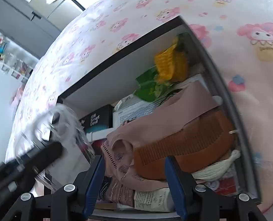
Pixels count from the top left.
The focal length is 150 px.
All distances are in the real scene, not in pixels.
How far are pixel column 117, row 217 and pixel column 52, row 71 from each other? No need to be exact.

79 cm.

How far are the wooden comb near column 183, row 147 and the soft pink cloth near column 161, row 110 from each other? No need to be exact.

5 cm.

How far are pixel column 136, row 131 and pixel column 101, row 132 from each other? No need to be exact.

9 cm.

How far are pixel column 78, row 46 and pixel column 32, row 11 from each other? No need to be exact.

219 cm.

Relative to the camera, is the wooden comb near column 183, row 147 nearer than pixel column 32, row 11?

Yes.

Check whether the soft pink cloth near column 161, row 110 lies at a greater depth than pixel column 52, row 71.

No.

